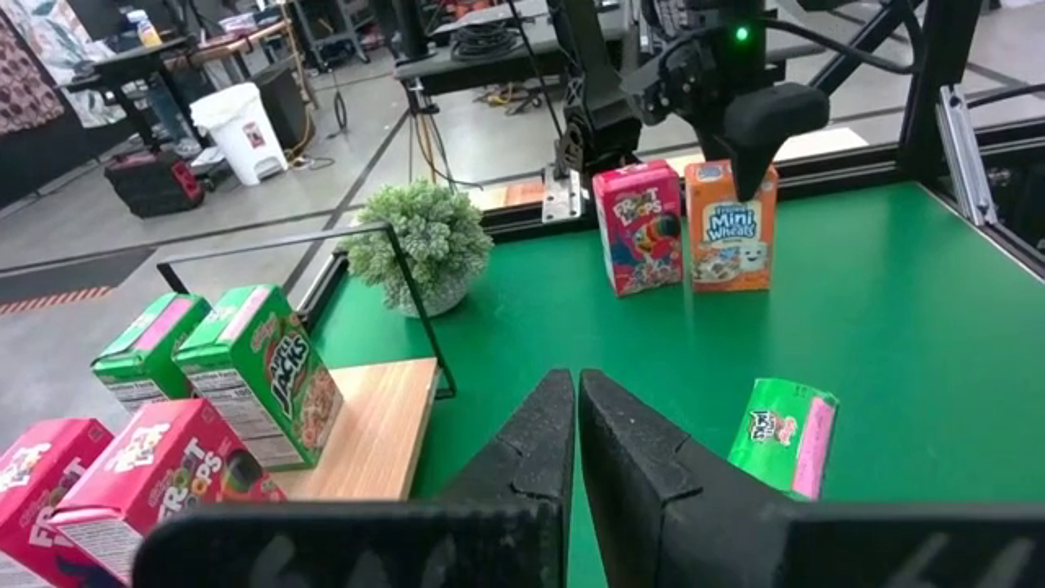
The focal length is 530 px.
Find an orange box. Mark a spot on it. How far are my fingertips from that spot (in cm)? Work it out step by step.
Where the fingertips would meet: at (576, 391), depth ≈ 11.0 cm
Orange box: at (730, 222), depth ≈ 46.9 cm
Ahead = object depth - fingertip depth = 46.9 - 11.0 = 35.9 cm
Right of the fingertips ≈ 17.1 cm
Down from the fingertips ≈ -8.7 cm
Total distance = sqrt(ahead^2 + right^2 + down^2) = sqrt(35.9^2 + 17.1^2 + (-8.7)^2) = 40.7 cm
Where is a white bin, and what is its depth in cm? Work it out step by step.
Pixel: (231, 116)
Opposite edges: (220, 92), (257, 183)
Size in the image = sqrt((257 - 220)^2 + (183 - 92)^2) = 98 px
Real size ≈ 61.2 cm
Depth = focal length * real size / size in the image = 530 * 61.2 / 98 = 331.0 cm
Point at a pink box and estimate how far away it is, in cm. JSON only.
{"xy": [637, 188], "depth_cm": 48.2}
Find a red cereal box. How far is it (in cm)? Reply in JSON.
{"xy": [175, 464], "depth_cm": 26.3}
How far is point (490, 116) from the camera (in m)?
3.77
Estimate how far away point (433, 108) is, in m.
1.13
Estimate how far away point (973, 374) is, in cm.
38.7
